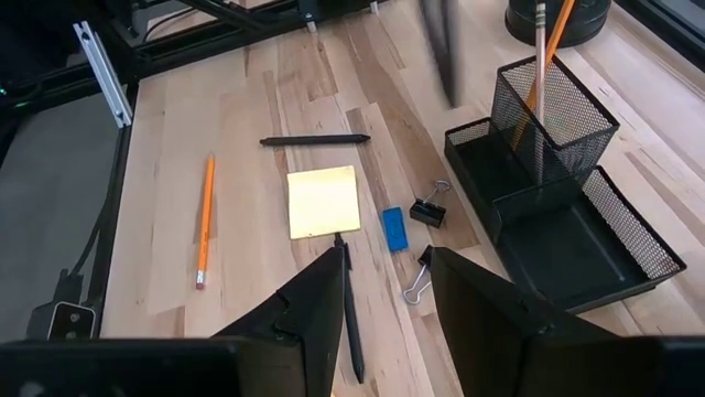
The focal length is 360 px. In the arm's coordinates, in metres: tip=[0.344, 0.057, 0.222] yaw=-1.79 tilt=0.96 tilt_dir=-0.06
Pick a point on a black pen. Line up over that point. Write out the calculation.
Black pen: at (360, 376)
Where the gripper would land: (433, 371)
Error right in the picture ≈ -0.060 m
Error up in the picture ≈ -0.003 m
Picture right, in the arm's axes = (cos(yaw), sin(yaw)) = (cos(-1.79), sin(-1.79)) = (-0.217, -0.976)
Picture up, in the arm's axes = (-sin(yaw), cos(yaw)) = (0.976, -0.217)
Move = error right × picture right + error up × picture up = -0.060 × (-0.217, -0.976) + (-0.003) × (0.976, -0.217) = (0.010, 0.059) m
Goal = tip + move = (0.344, 0.057) + (0.010, 0.059) = (0.354, 0.116) m
Length of the move = √(0.010² + 0.059²) = 0.060 m
Lined up before the move (within 0.02 m)? 0.060 ≥ 0.02, so no
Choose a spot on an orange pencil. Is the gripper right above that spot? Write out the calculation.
Orange pencil: at (212, 160)
Where the gripper would land: (433, 371)
Error right in the picture ≈ -0.257 m
Error up in the picture ≈ 0.256 m
Picture right, in the arm's axes = (cos(yaw), sin(yaw)) = (cos(-1.79), sin(-1.79)) = (-0.217, -0.976)
Picture up, in the arm's axes = (-sin(yaw), cos(yaw)) = (0.976, -0.217)
Move = error right × picture right + error up × picture up = -0.257 × (-0.217, -0.976) + 0.256 × (0.976, -0.217) = (0.306, 0.195) m
Goal = tip + move = (0.344, 0.057) + (0.306, 0.195) = (0.650, 0.252) m
Length of the move = √(0.306² + 0.195²) = 0.363 m
Lined up (within 0.02 m)? 0.363 ≥ 0.02, so no
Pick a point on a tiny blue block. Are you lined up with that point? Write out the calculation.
Tiny blue block: at (392, 215)
Where the gripper would land: (433, 371)
Error right in the picture ≈ -0.025 m
Error up in the picture ≈ 0.150 m
Picture right, in the arm's axes = (cos(yaw), sin(yaw)) = (cos(-1.79), sin(-1.79)) = (-0.217, -0.976)
Picture up, in the arm's axes = (-sin(yaw), cos(yaw)) = (0.976, -0.217)
Move = error right × picture right + error up × picture up = -0.025 × (-0.217, -0.976) + 0.150 × (0.976, -0.217) = (0.152, -0.008) m
Goal = tip + move = (0.344, 0.057) + (0.152, -0.008) = (0.496, 0.049) m
Length of the move = √(0.152² + (-0.008)²) = 0.152 m
Lined up (within 0.02 m)? 0.152 ≥ 0.02, so no
